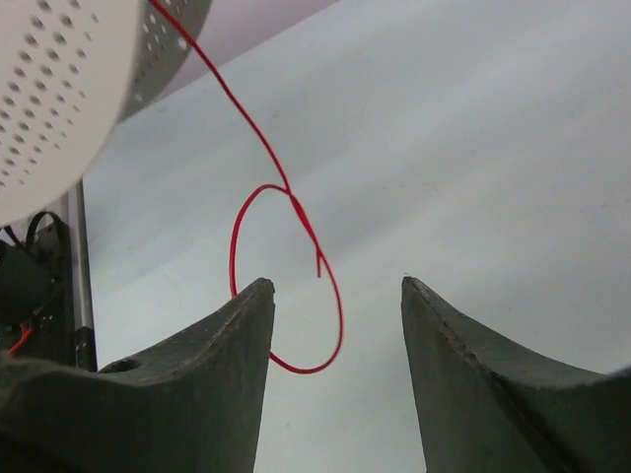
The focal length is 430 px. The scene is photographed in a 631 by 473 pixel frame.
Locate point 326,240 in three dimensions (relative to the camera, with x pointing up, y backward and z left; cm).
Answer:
(-0.4, -34.6, -1.0)

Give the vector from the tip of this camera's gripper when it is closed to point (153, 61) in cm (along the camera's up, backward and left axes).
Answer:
(8.2, -0.9, 6.7)

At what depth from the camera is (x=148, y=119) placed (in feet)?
1.86

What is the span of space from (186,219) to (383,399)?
0.858ft

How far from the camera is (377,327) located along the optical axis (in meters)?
0.29

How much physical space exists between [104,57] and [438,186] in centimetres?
28.2

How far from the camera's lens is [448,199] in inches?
12.92

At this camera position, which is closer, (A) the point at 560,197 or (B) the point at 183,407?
(B) the point at 183,407

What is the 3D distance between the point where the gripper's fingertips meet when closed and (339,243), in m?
0.19

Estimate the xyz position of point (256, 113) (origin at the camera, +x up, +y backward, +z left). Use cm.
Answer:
(14.1, -49.0, 6.6)

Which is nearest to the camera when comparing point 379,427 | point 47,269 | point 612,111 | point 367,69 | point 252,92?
point 379,427

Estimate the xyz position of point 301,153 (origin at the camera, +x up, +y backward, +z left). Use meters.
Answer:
(0.083, -0.422, 0.013)

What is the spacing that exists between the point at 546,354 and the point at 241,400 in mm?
210

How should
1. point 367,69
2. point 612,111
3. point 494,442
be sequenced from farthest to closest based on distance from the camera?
point 367,69, point 612,111, point 494,442

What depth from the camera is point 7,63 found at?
0.10 meters

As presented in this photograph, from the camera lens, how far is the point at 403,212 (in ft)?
1.10

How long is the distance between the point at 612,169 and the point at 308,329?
0.817 feet

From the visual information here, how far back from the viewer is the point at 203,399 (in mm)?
73

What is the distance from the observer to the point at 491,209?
1.017 feet

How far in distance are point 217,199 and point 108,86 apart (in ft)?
1.05

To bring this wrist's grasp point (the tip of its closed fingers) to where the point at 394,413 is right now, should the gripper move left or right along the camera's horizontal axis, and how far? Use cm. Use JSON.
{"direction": "right", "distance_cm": 4.0}

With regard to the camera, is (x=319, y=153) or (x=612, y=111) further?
(x=319, y=153)

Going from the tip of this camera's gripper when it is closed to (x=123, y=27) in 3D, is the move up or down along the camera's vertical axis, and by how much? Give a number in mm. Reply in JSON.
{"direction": "up", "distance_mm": 64}

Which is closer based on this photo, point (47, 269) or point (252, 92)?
point (47, 269)

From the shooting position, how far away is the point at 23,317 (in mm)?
382

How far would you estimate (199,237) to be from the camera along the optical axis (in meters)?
0.40

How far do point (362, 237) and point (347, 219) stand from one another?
0.082 ft
